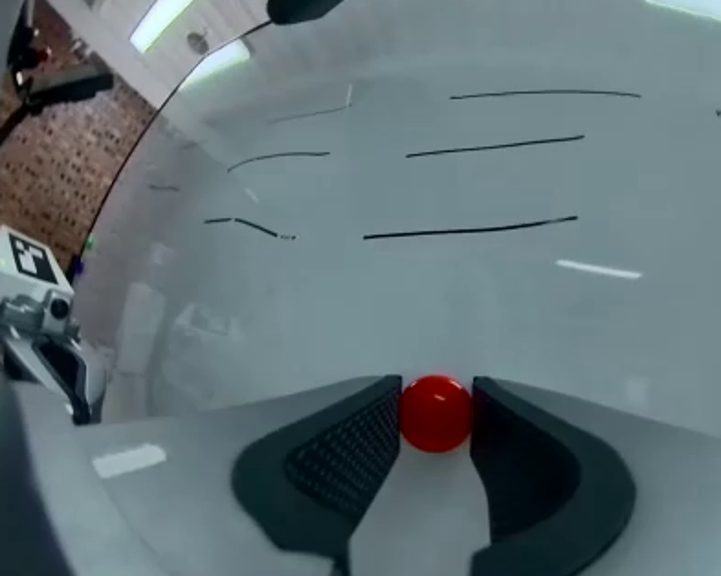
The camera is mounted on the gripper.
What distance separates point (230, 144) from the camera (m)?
0.263 metres.

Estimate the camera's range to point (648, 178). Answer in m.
0.075 metres.

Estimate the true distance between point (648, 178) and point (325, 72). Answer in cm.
28.0 centimetres.

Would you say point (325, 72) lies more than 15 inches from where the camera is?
No.

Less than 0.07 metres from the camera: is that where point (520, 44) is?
No.

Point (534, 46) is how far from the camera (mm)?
123 millimetres.

